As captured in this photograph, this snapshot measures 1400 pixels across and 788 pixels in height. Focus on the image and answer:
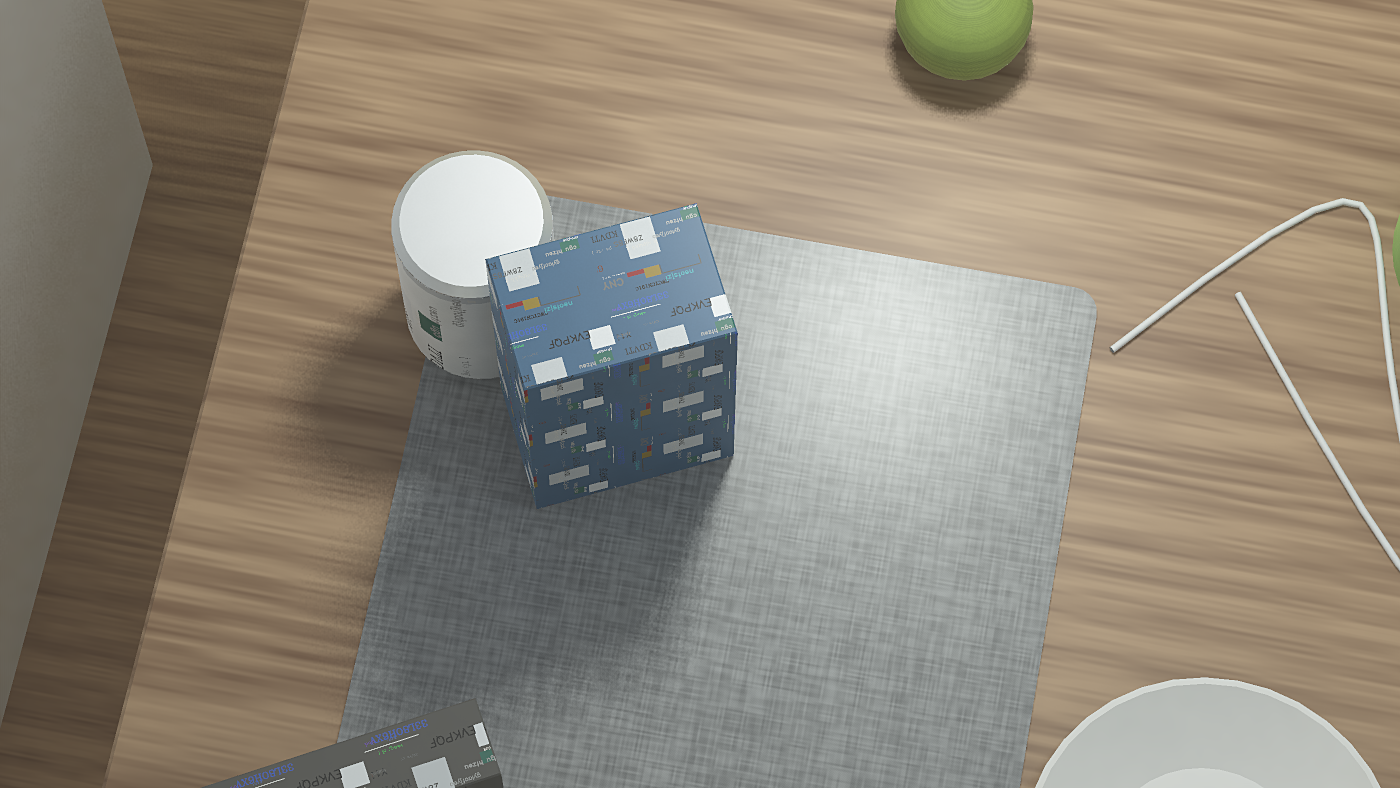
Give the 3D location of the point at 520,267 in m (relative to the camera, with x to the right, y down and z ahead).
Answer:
(-0.079, -0.056, 1.713)

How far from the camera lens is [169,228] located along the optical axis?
2.69 metres

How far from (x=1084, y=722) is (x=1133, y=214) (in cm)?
26.9

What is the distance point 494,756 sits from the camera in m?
1.75

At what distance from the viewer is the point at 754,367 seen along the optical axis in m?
1.87

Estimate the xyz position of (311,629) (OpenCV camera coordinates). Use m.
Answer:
(-0.183, 0.111, 1.820)

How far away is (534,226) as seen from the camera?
1.77m

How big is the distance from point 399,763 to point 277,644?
108 millimetres

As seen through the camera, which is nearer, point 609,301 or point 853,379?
point 609,301

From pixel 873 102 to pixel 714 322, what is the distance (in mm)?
256

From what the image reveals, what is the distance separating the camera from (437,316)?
1.79m

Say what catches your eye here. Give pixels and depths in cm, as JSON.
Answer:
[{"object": "can", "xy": [454, 249], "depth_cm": 176.8}]

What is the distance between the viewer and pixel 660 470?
1838mm

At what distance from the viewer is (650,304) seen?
1.71 meters

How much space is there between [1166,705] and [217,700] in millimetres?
441

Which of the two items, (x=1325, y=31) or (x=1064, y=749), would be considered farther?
(x=1325, y=31)

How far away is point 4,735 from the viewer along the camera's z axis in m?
2.55
